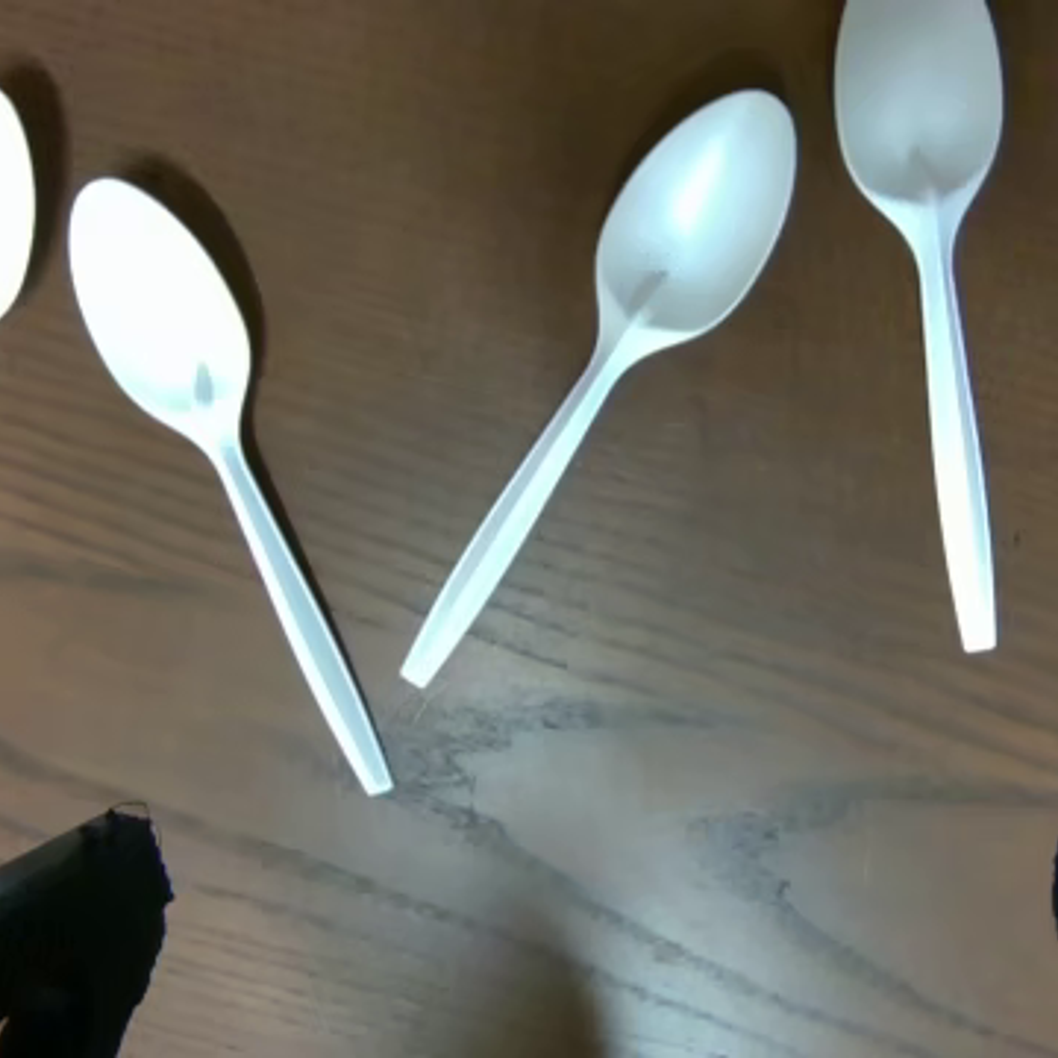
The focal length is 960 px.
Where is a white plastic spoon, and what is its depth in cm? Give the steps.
Pixel: (697, 216)
Edges: (445, 661), (768, 94)
Size in pixels = √((768 - 445)² + (661 - 94)²) = 653 px
Real size ≈ 15.8 cm
Distance = focal length × real size / size in pixels = 960 × 15.8 / 653 = 23.2 cm
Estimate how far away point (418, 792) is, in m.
0.260
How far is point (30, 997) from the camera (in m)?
0.077
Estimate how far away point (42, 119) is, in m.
0.237
